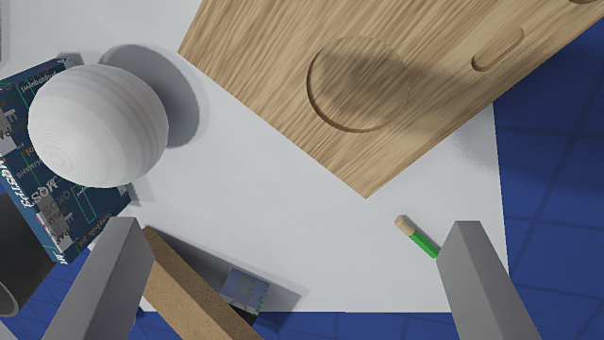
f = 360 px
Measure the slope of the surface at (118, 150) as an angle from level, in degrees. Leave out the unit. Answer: 50
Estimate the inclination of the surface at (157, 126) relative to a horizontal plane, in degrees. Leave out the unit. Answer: 86
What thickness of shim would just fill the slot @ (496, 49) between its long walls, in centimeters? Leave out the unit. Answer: 1.0
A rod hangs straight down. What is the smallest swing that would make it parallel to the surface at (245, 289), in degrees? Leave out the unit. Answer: 0
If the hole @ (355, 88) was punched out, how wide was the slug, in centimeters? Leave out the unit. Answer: 5.0
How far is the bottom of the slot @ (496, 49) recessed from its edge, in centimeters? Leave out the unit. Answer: 0.5
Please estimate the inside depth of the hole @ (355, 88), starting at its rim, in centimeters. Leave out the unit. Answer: 0.4
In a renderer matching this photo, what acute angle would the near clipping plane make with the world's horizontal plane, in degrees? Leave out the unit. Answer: 38
